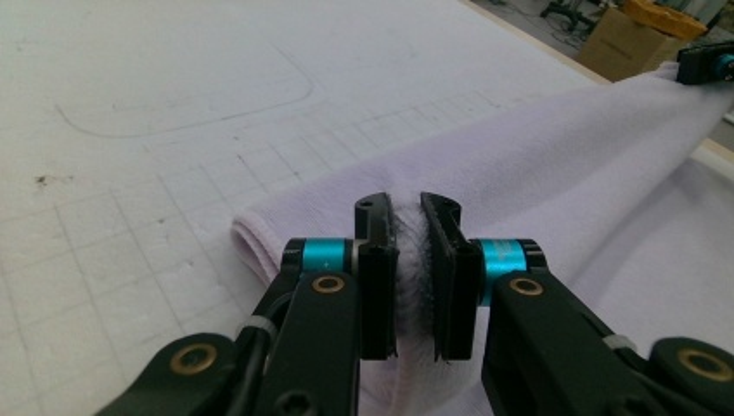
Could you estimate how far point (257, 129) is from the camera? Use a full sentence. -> Relative to the camera, point (257, 129) sits at a depth of 214 millimeters.
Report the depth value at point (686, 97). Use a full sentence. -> The distance from the camera to point (686, 97) comes out to 279 millimeters.
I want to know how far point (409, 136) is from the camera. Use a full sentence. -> Seen from the camera, point (409, 136) lies at a depth of 248 millimeters.
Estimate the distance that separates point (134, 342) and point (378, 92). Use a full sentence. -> The direct distance between point (134, 342) and point (378, 92) works out to 219 millimeters.
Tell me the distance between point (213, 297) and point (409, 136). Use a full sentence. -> The distance separating point (213, 297) and point (409, 136) is roughly 159 millimeters.
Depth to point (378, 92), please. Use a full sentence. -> The picture puts point (378, 92) at a depth of 278 millimeters.
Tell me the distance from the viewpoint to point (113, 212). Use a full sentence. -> Point (113, 212) appears at a camera distance of 155 millimeters.
